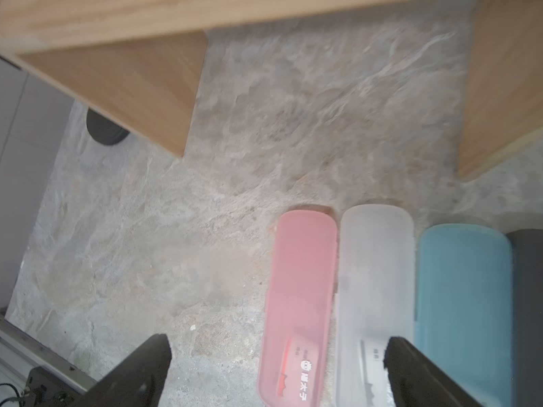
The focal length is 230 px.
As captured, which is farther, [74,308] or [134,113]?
[74,308]

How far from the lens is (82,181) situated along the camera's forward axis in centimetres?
45.3

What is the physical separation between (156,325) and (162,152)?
0.849ft

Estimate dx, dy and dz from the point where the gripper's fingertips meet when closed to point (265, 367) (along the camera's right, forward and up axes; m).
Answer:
(-0.010, 0.184, -0.136)

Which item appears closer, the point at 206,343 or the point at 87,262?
the point at 206,343

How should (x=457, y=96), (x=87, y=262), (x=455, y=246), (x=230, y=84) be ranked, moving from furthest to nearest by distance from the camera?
(x=87, y=262)
(x=230, y=84)
(x=457, y=96)
(x=455, y=246)

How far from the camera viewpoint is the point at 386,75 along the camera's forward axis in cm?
29.7

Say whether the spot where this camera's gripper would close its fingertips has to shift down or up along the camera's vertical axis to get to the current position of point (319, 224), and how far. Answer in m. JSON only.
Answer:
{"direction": "up", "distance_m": 0.030}

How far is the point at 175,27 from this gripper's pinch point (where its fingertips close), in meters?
0.168

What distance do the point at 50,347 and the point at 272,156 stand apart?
1.650 feet

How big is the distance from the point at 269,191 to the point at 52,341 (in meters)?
0.468

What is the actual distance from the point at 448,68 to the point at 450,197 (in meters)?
0.144

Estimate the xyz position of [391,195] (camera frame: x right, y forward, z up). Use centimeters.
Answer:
(14.2, 26.9, 0.8)

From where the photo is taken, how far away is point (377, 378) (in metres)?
0.237

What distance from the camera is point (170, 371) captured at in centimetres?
31.8

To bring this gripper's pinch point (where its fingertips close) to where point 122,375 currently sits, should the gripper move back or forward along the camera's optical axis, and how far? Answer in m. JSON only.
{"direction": "back", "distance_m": 0.026}

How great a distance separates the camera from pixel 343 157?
29.5 centimetres

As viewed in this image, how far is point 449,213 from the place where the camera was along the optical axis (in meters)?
0.246

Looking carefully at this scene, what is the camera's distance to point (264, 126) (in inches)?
13.49

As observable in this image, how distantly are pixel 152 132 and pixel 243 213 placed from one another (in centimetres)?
16.2

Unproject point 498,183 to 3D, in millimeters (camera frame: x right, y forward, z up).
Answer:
(239, 237, 19)

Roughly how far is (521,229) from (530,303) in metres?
0.069

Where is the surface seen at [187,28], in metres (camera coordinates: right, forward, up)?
(-0.048, 0.138, 0.093)

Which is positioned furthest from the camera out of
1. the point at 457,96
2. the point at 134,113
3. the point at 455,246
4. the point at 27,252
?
the point at 27,252

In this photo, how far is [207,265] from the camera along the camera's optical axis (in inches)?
13.02

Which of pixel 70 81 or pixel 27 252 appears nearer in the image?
pixel 70 81

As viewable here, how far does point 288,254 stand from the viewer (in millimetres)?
294
